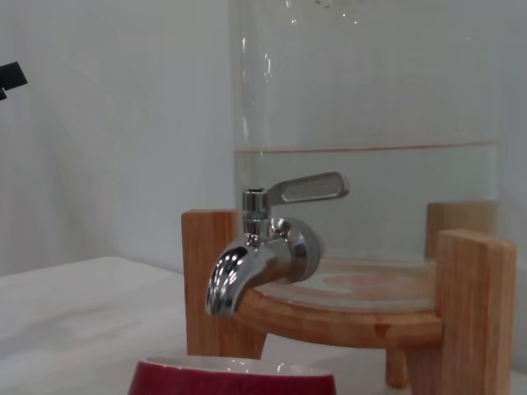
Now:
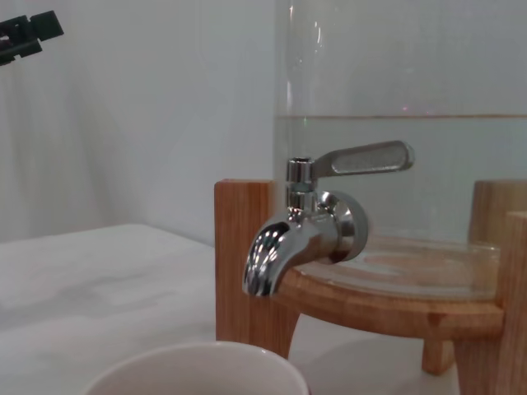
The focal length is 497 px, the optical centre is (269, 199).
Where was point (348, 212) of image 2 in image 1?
[301, 236]
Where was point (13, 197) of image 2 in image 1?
out of view
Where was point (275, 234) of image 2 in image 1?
[234, 258]
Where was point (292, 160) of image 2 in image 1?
[247, 191]
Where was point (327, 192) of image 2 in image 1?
[282, 219]
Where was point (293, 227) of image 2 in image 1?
[250, 251]
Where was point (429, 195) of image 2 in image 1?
[372, 218]
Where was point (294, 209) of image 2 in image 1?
[251, 235]
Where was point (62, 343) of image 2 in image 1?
[36, 377]
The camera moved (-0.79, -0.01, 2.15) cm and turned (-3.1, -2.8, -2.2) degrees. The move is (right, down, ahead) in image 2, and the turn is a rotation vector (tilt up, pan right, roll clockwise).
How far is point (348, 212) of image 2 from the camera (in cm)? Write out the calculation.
Same point in image 1: (301, 236)
Lens distortion: small
With the camera's turn undone = (301, 236) rotated by (3.1, 2.8, 2.2) degrees = (324, 211)
Shift in x = 324 - 348 = -24 px
Pixels from centre = 324 - 269 = 55 px
Depth = (focal length * move right - pixels from centre * move ahead) / shift = (497 * (-0.79) - 55 * 2.15) / (-24) = (-392.63 - 118.25) / (-24) = -510.88 / (-24) = 21.3 cm
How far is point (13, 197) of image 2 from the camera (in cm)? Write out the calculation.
Same point in image 1: out of view, so can't triangulate
Depth by eye ~ 113.0 cm
